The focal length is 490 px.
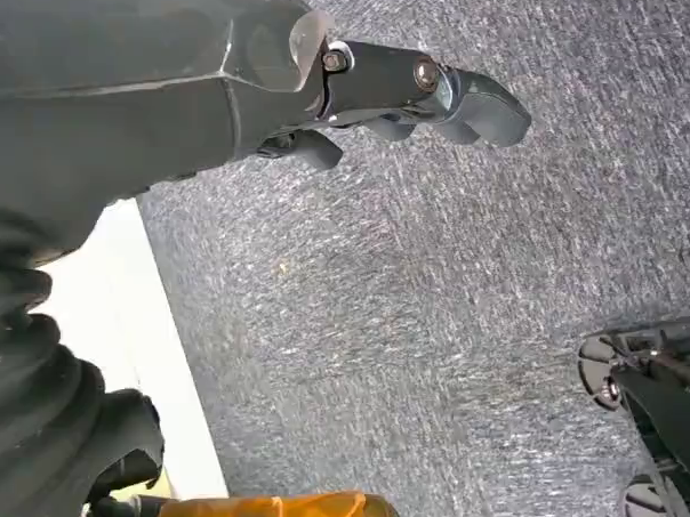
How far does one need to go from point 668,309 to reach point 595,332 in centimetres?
8.2

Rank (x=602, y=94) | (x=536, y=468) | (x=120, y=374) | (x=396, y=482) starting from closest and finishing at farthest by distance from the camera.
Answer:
1. (x=602, y=94)
2. (x=536, y=468)
3. (x=396, y=482)
4. (x=120, y=374)

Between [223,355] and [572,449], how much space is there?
0.753 meters

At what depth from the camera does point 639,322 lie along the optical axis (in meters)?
0.497

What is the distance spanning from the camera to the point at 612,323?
1.695 ft

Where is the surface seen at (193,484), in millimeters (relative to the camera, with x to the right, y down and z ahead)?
(-354, 535, 1194)

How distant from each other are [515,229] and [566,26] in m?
0.231

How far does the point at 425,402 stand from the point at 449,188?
32.1 centimetres

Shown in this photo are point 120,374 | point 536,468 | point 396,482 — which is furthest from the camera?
point 120,374

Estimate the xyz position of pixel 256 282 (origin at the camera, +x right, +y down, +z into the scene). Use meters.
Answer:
(-0.167, 0.046, 0.967)

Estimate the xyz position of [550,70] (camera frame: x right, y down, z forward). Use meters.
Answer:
(0.228, -0.210, 0.520)

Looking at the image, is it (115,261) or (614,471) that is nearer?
(614,471)

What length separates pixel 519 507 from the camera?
0.642 metres

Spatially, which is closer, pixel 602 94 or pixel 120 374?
pixel 602 94

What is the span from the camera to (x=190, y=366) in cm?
120.9

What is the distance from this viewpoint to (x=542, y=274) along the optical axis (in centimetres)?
56.5

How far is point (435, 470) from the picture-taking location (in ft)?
2.406

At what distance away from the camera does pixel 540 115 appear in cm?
53.6

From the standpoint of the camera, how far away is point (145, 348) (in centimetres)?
119.1

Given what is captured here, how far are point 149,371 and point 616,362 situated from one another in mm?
1021

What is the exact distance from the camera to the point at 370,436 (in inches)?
32.29

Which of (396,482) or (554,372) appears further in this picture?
(396,482)

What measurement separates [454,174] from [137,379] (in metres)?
0.903
